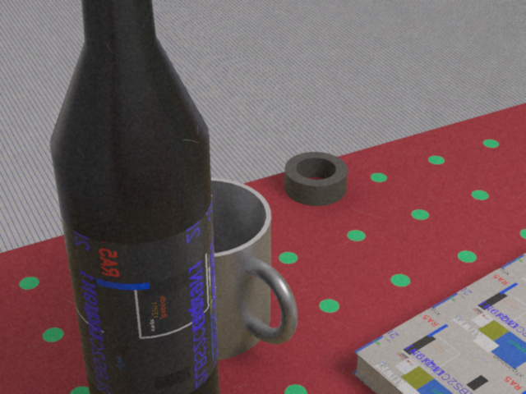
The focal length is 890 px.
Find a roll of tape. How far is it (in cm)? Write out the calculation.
Pixel: (316, 169)
Endpoints: (284, 178), (346, 178)
Apparent span = 346 - 284 = 62 px
Actual span ≈ 4.8 cm
Depth = focal length × actual span / apparent span = 890 × 4.8 / 62 = 68.9 cm
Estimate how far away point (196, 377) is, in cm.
48.7
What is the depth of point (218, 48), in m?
2.893
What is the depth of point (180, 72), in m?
2.750
